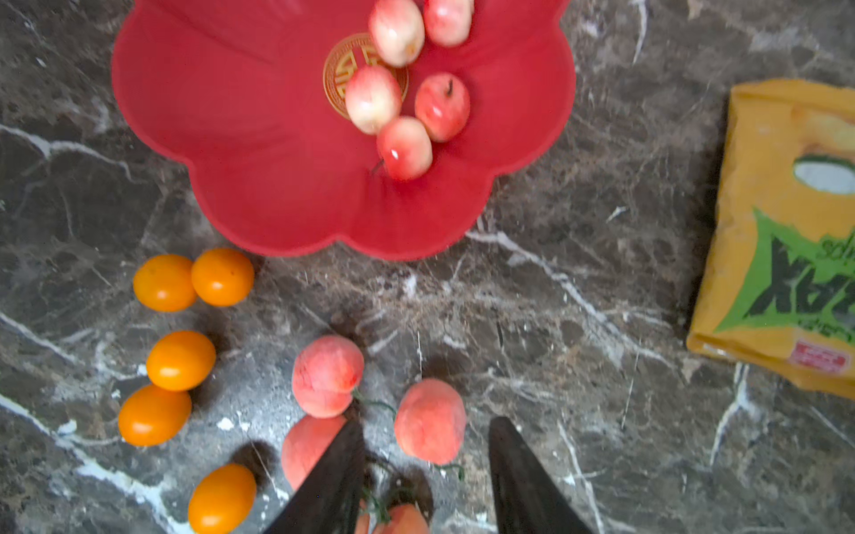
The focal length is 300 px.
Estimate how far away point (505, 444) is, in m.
0.081
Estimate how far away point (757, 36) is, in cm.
22.2
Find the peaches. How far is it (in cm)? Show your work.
Position in the image: (327, 374)
Edge pixels: (295, 361), (354, 389)
Span in the image = sqrt((354 - 295)**2 + (389 - 361)**2) = 65 px
Real span ~ 3.6 cm
Depth = focal length * real span / span in the image = 300 * 3.6 / 65 = 16.6 cm
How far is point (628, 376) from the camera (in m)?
0.205
